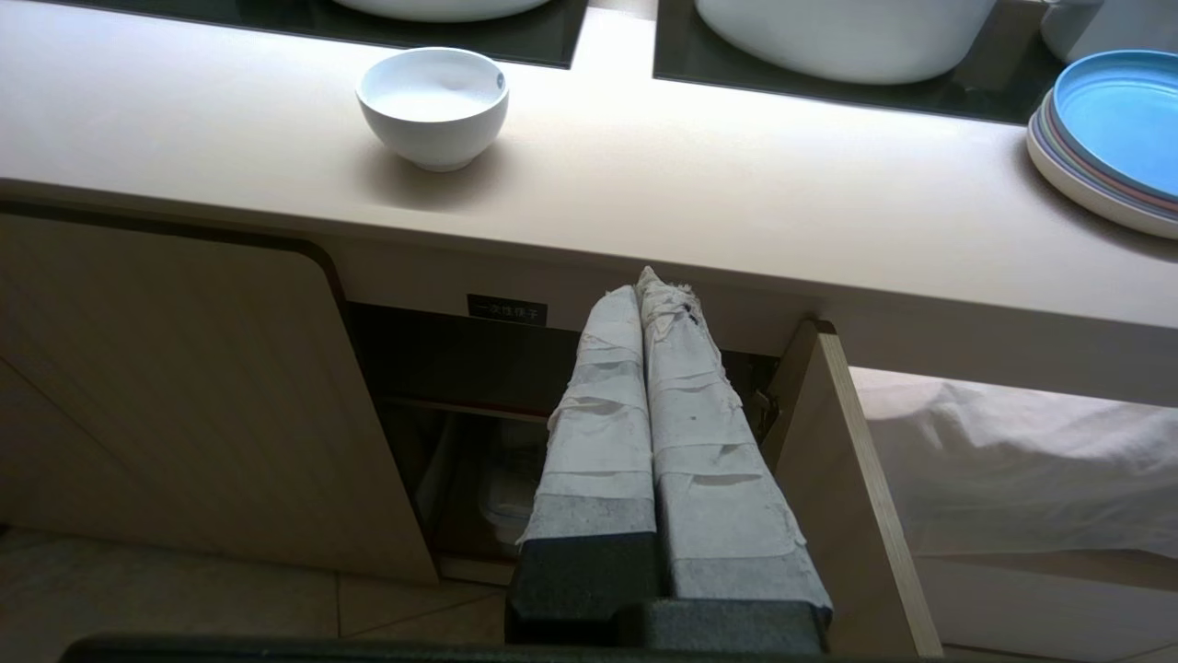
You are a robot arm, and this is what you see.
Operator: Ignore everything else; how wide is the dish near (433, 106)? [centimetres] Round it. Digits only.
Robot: 10
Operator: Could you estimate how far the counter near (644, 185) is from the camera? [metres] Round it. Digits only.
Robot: 0.48
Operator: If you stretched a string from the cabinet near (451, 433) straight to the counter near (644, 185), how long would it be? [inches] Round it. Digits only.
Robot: 29
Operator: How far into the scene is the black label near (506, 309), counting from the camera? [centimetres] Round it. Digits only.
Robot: 49
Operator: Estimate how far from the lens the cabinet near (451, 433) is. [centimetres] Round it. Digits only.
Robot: 109
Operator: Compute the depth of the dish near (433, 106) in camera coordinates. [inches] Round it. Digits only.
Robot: 20
